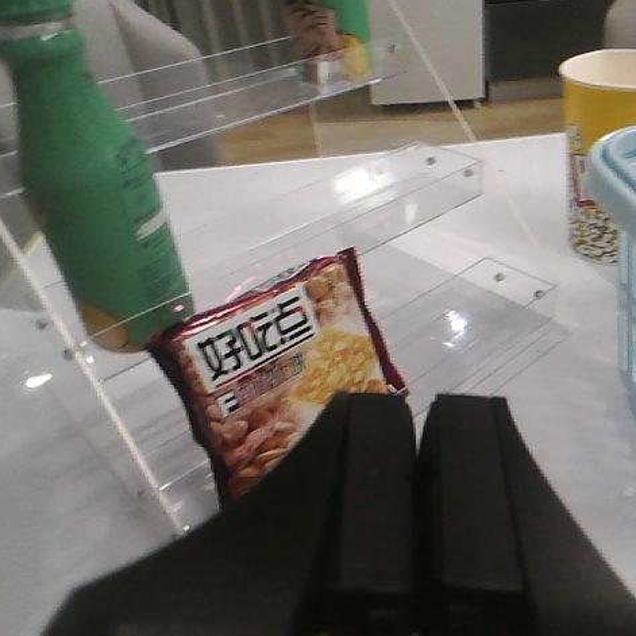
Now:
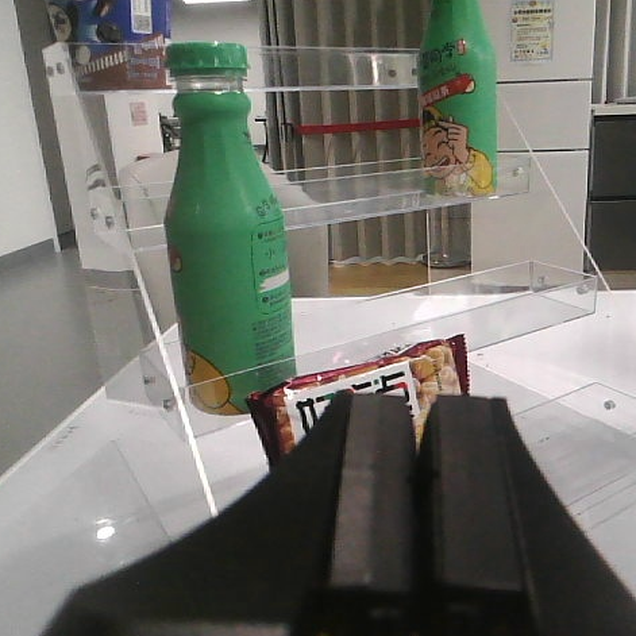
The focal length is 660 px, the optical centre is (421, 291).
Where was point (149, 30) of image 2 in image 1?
out of view
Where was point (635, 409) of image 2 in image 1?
[522, 280]
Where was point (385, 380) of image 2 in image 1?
[282, 307]
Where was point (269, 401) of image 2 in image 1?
[170, 346]
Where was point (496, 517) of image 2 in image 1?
on the gripper
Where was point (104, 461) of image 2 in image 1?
[12, 384]
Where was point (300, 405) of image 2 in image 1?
[201, 346]
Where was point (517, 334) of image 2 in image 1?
[409, 228]
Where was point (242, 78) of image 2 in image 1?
[68, 15]
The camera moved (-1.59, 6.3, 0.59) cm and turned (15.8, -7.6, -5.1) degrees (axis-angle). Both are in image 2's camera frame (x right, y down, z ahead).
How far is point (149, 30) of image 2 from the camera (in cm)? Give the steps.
Match in image 1: out of view, so can't triangulate
Depth ≈ 47.9 cm
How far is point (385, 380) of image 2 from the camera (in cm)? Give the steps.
Match in image 1: (282, 307)
Lens distortion: small
With the camera's turn undone = (282, 307) rotated by (-15.8, 7.6, 5.1) degrees = (359, 484)
Disparity in y = 484 - 380 = 104 px
Pixels from centre = 484 - 291 = 193 px
Depth = (focal length × move down - pixels from centre × move ahead) / disparity = (660 × 6.3 - 193 × 0.59) / 104 = (4158 - 113.87) / 104 = 4044.13 / 104 = 38.9 cm
